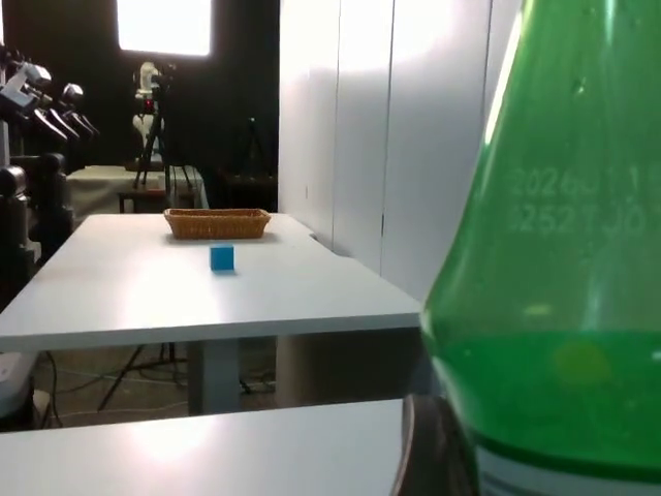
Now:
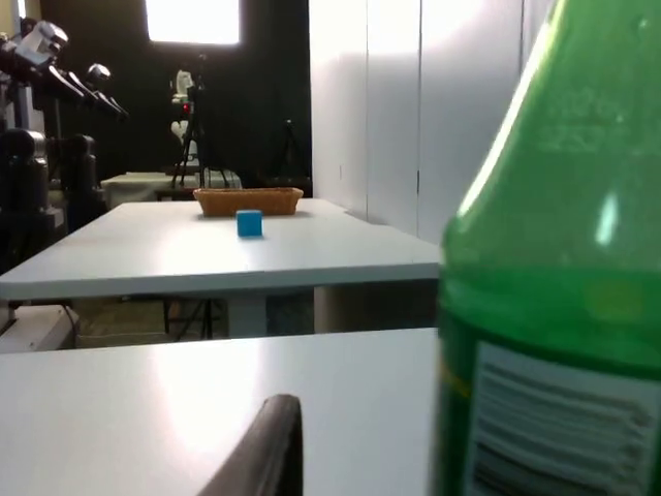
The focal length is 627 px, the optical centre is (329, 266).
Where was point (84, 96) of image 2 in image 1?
[66, 137]
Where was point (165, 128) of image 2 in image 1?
[127, 123]
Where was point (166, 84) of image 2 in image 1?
[130, 78]
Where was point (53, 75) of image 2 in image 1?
[38, 119]
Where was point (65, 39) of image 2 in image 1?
[49, 78]
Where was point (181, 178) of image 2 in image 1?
[143, 176]
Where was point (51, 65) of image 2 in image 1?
[36, 108]
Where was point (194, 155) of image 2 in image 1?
[156, 150]
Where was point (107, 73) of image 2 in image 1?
[81, 92]
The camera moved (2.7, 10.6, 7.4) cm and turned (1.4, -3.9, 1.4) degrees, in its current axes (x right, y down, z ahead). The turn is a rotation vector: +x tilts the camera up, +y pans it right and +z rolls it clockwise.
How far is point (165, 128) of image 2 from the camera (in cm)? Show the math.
In image 1: (127, 123)
Lens distortion: small
With the camera's turn undone = (127, 123) rotated by (-1.4, 3.9, -1.4) degrees = (171, 146)
Shift in y = 146 - 128 = 18 px
Pixels from centre = 146 - 266 = -120 px
Depth = (focal length * move down - pixels from centre * move ahead) / shift = (627 * 10.6 - (-120) * 7.4) / 18 = (6646.2 - (-888)) / 18 = 7534.2 / 18 = 418.6 cm
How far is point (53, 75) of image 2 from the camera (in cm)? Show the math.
In image 1: (38, 119)
Lens distortion: small
With the camera's turn undone = (38, 119) rotated by (-1.4, 3.9, -1.4) degrees = (87, 145)
Shift in y = 145 - 75 = 70 px
Pixels from centre = 145 - 266 = -121 px
Depth = (focal length * move down - pixels from centre * move ahead) / shift = (627 * 10.6 - (-121) * 7.4) / 70 = (6646.2 - (-895.4)) / 70 = 7541.6 / 70 = 107.7 cm
